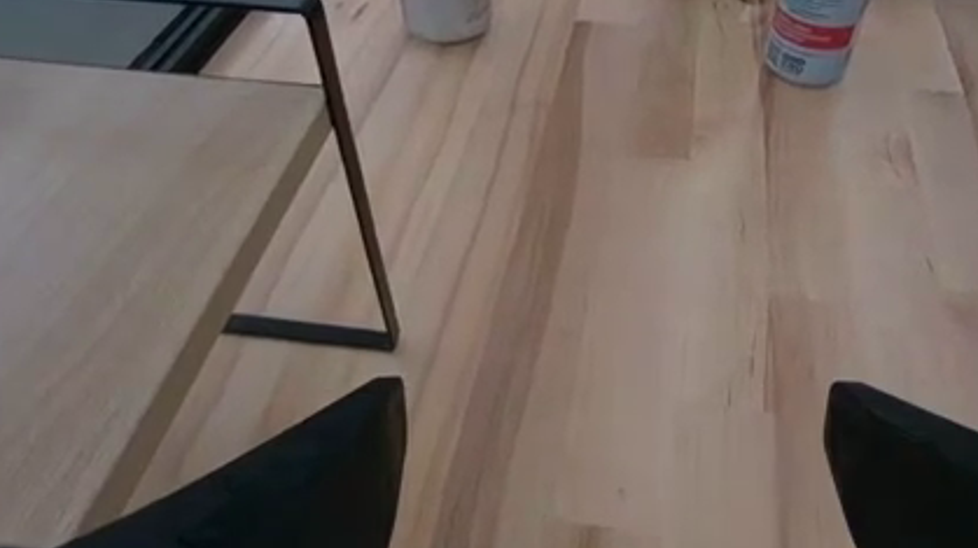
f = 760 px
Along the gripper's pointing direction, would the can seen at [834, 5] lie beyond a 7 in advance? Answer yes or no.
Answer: yes
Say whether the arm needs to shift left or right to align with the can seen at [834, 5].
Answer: right
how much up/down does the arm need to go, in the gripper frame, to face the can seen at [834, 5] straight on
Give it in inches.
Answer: up by 2.5 in
